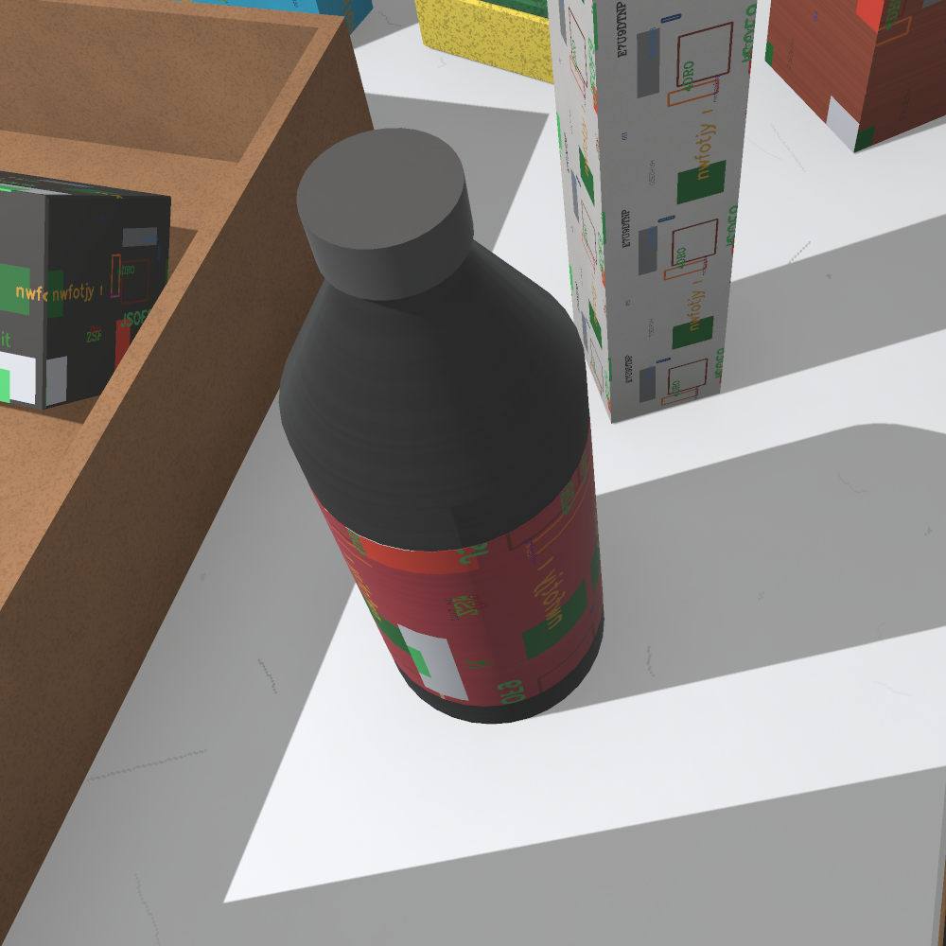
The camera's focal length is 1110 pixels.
What's the extra depth of the spot at [577, 233] beyond the bottle @ [446, 433] in inches? Leave out the unit. -> 4.9
What's the extra depth of the spot at [473, 104] beyond the spot at [915, 58] in inches? Leave out the unit. -> 2.9
What's the extra depth of the spot at [32, 61] beyond the spot at [395, 167] in inches? Leave out the unit. -> 10.3
Checking: how far is the bottle @ [446, 433] from the spot at [577, 233] in inches? Leave out the unit. -> 5.8
the depth at the spot at [417, 909] in inches? Leave out the unit. -> 11.9
Tell me the distance from the camera to the spot at [695, 725]. Answer in inches. Leave out the unit. -> 12.6
